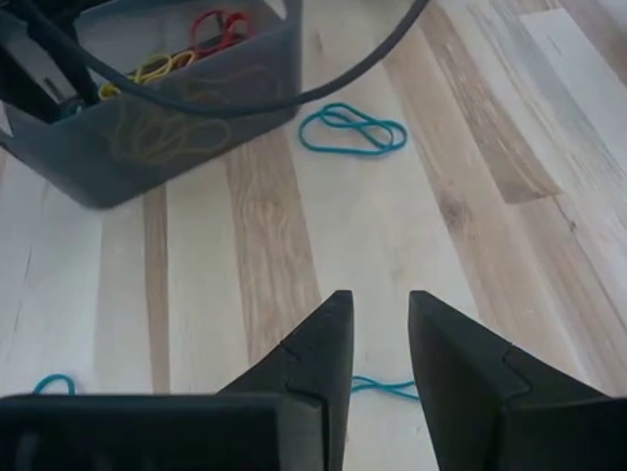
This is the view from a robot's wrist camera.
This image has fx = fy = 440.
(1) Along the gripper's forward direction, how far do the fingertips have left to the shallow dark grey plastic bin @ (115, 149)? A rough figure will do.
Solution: 17 cm
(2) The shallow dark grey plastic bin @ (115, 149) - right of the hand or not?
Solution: no
